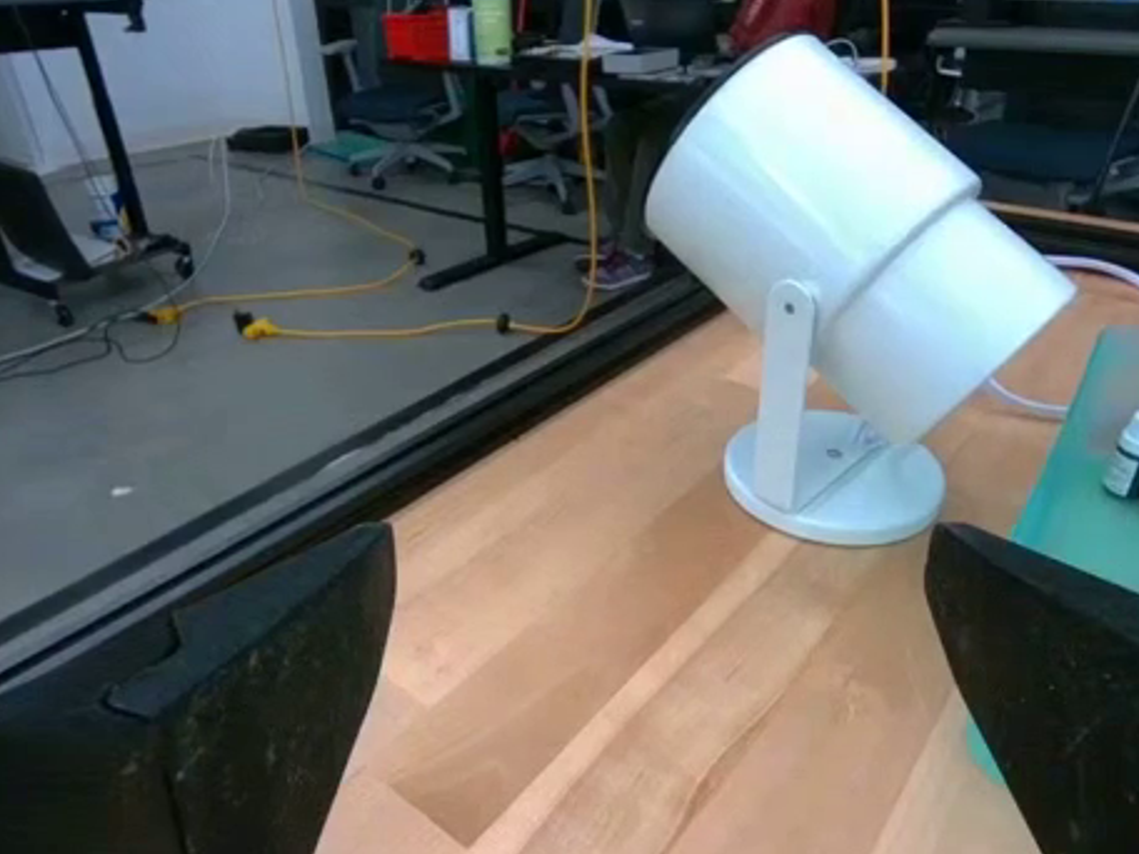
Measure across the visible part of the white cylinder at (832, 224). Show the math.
Physical size: about 14.8 cm
Endpoints: (697, 108), (996, 366)
Size in the image = sqrt((996 - 697)^2 + (366 - 108)^2) = 395 px
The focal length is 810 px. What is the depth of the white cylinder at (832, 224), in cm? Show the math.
Distance = focal length * physical size / size in the image = 810 * 14.8 / 395 = 30.3 cm
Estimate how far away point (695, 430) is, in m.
0.464
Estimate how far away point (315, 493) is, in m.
0.376
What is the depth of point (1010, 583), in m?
0.088
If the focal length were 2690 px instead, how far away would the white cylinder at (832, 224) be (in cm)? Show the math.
Distance = focal length * physical size / size in the image = 2690 * 14.8 / 395 = 100.8 cm
